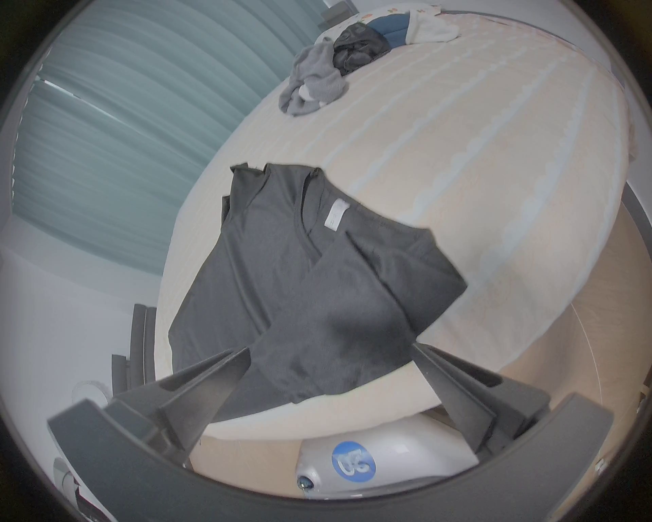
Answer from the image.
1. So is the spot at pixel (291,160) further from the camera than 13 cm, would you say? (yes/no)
yes
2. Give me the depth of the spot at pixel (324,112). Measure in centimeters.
29.3 cm
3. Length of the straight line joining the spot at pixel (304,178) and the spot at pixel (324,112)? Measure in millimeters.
198 mm
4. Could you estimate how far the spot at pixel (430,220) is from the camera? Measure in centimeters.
13.6 cm
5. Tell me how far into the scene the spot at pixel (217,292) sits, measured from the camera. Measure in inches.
11.6 in
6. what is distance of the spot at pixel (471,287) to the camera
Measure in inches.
4.1 in
